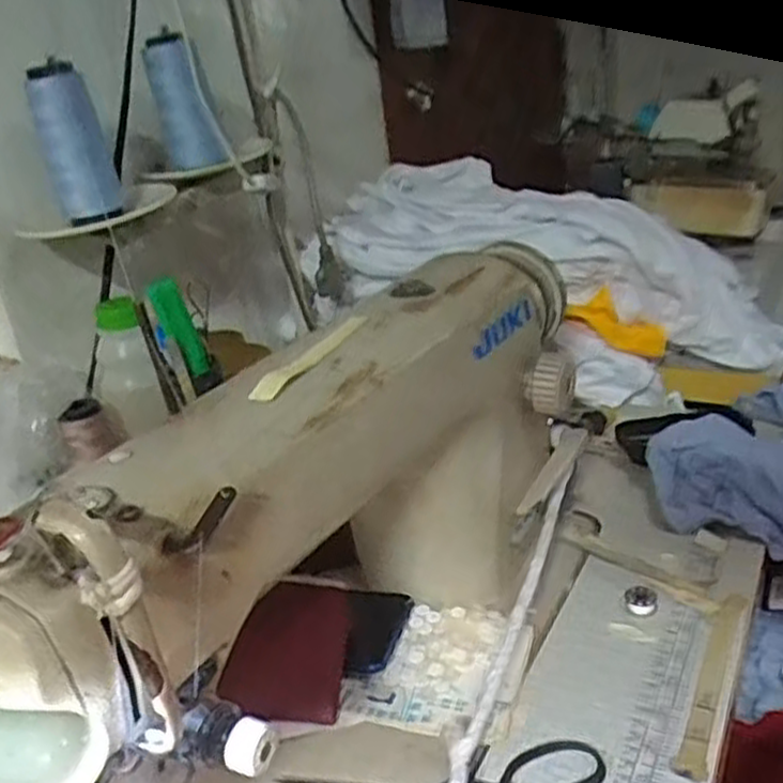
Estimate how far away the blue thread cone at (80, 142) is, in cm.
62.3
